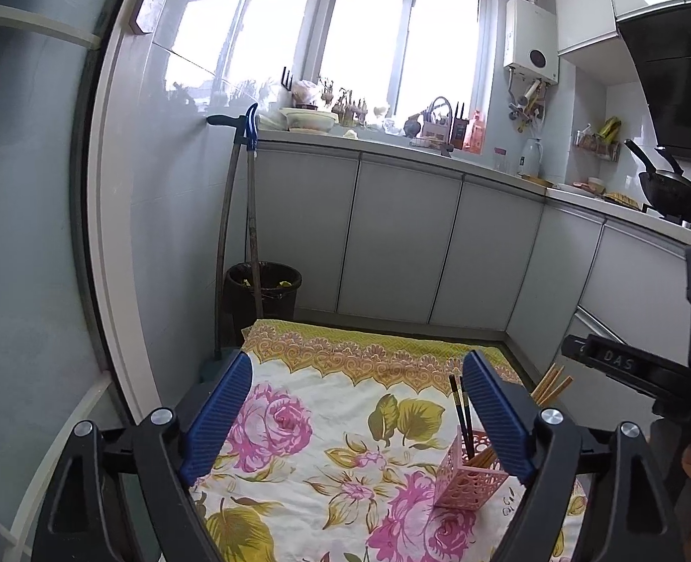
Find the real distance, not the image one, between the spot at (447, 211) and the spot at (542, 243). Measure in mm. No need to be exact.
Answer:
About 443 millimetres
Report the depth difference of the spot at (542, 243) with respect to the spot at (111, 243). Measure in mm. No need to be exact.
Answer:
About 819 millimetres
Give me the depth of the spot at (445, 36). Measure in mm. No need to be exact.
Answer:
About 1359 millimetres
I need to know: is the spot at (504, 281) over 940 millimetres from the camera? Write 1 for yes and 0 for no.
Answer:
1
